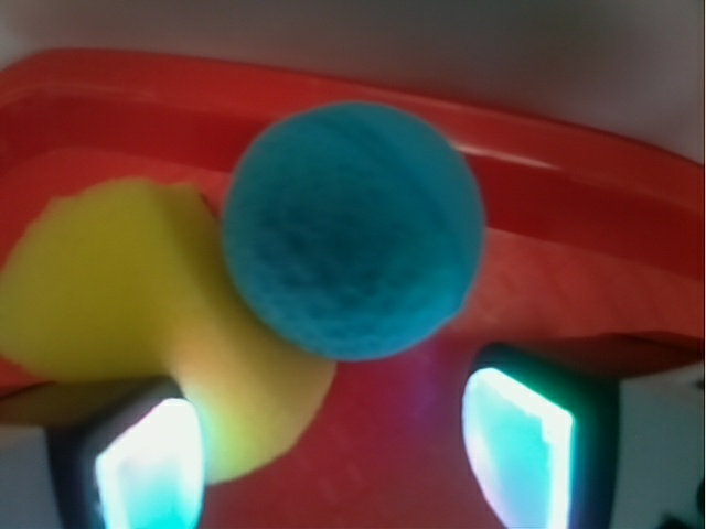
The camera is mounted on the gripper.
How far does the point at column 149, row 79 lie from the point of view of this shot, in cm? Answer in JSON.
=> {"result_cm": 8.9}
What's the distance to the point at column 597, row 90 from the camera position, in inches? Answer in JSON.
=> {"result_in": 3.2}
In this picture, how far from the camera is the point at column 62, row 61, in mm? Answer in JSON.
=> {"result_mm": 92}
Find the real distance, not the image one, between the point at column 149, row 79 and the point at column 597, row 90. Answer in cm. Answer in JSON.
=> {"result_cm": 11.1}
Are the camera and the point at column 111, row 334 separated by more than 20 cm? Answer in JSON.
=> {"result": false}
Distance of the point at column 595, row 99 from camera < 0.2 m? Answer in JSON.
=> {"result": true}
